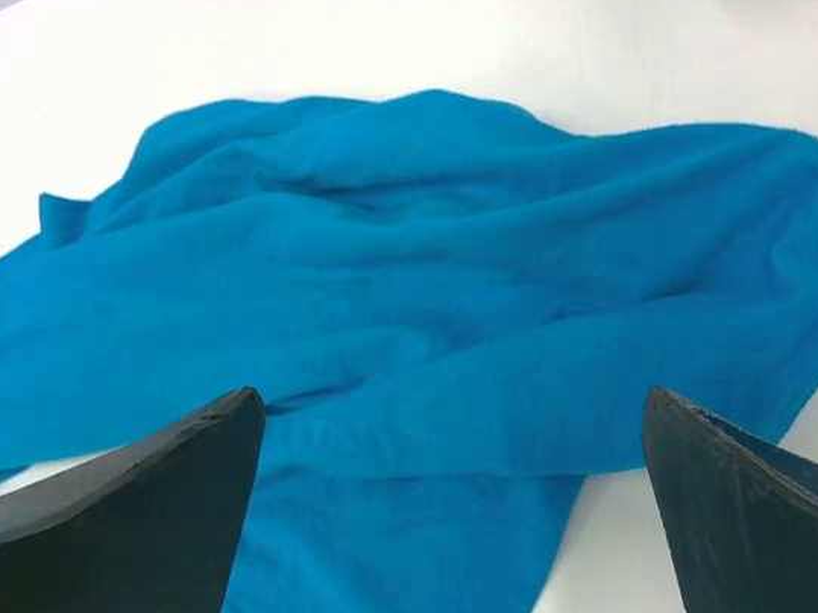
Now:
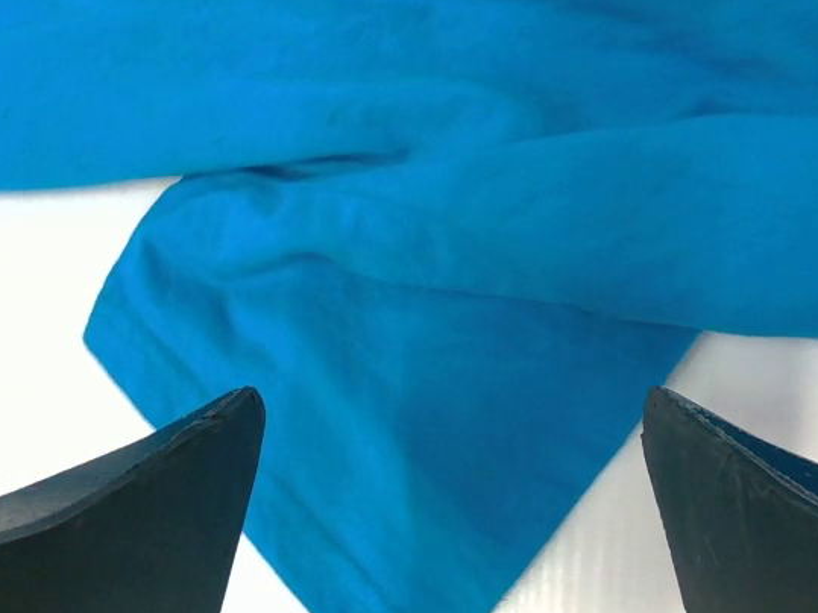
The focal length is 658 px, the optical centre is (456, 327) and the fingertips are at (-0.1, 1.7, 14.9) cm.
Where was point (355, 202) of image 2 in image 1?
[323, 422]
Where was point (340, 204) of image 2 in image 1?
[312, 425]
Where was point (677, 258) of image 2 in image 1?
[551, 425]
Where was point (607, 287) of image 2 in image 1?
[509, 455]
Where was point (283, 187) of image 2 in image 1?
[273, 420]
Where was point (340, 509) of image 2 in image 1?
out of view
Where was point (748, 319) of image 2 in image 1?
[612, 457]
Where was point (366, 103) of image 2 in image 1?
[326, 351]
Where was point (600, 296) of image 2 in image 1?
[502, 457]
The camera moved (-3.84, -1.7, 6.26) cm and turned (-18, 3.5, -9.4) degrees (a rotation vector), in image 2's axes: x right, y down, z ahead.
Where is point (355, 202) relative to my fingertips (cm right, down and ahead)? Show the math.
Match in image 1: (323, 422)
Lens distortion: small
With the camera's turn undone = (323, 422) rotated by (18, -3.5, 9.4) degrees = (282, 187)
Parallax in x = 282 − 355 = -73 px
Pixels from centre = 282 − 456 = -174 px
Depth = (focal length × move right − pixels from centre × move ahead) ÷ parallax = (658 × (-3.84) − (-174) × 6.26) ÷ (-73) = (-2526.72 − (-1089.24)) ÷ (-73) = -1437.48 ÷ (-73) = 19.7 cm
Right of the camera = (x − centre x) × depth ÷ focal length = (355 − 456) × 19.7 ÷ 658 = -3.0 cm
Down from the camera = (y − centre y) × depth ÷ focal length = (202 − 327) × 19.7 ÷ 658 = -3.7 cm
From the fingertips = (right, down, depth) − fingertips = (-3.0, -3.7, 19.7) − (-0.1, 1.7, 14.9) = (-2.9, -5.4, 4.8) cm
Between the fingers? no
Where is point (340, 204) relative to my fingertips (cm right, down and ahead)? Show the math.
Match in image 1: (312, 425)
Lens distortion: small
With the camera's turn undone = (312, 425) rotated by (18, -3.5, 9.4) degrees = (270, 188)
Parallax in x = 270 − 340 = -70 px
Pixels from centre = 270 − 456 = -186 px
Depth = (focal length × move right − pixels from centre × move ahead) ÷ parallax = (658 × (-3.84) − (-186) × 6.26) ÷ (-70) = (-2526.72 − (-1164.36)) ÷ (-70) = -1362.36 ÷ (-70) = 19.5 cm
Right of the camera = (x − centre x) × depth ÷ focal length = (340 − 456) × 19.5 ÷ 658 = -3.4 cm
Down from the camera = (y − centre y) × depth ÷ focal length = (204 − 327) × 19.5 ÷ 658 = -3.6 cm
From the fingertips = (right, down, depth) − fingertips = (-3.4, -3.6, 19.5) − (-0.1, 1.7, 14.9) = (-3.3, -5.3, 4.6) cm
Between the fingers? no
